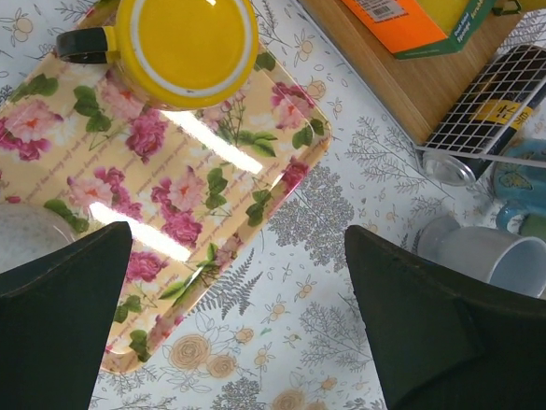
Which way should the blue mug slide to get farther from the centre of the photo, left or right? right
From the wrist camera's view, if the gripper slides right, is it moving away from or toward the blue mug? toward
